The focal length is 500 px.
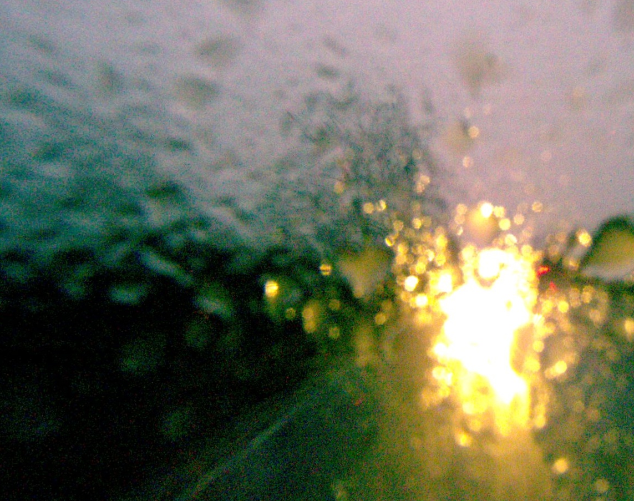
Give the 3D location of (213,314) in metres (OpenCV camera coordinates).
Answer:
(-2.36, 1.59, 13.75)

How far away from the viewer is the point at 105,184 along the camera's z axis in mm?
10355

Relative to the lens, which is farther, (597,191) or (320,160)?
(320,160)

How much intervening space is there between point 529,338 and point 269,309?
23.9ft

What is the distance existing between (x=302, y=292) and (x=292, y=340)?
2.89 metres

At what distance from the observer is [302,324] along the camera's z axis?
1688 cm

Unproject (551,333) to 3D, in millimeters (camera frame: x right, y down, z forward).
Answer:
(5531, 2004, 11101)

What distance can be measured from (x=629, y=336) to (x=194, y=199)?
973 cm

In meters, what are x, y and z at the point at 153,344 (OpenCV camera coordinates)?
(-3.07, 1.91, 11.57)

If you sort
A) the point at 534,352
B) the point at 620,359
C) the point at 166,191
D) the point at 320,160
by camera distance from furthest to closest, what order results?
the point at 320,160, the point at 166,191, the point at 534,352, the point at 620,359

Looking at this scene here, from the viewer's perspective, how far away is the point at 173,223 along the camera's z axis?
11.2 m

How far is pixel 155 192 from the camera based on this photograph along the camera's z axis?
11342 millimetres

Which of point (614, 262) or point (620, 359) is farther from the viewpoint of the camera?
point (614, 262)

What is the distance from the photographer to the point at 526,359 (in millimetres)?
8342

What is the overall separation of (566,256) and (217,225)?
52.2m

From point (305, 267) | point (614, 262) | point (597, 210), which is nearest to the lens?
point (597, 210)

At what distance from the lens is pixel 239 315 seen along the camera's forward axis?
42.5 ft

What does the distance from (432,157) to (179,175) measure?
23.0 meters

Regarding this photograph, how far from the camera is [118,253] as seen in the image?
35.0 feet

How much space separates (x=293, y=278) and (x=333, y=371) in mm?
6974

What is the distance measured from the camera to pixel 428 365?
27.3 ft

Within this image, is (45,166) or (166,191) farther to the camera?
(45,166)

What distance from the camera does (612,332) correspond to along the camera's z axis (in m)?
10.6
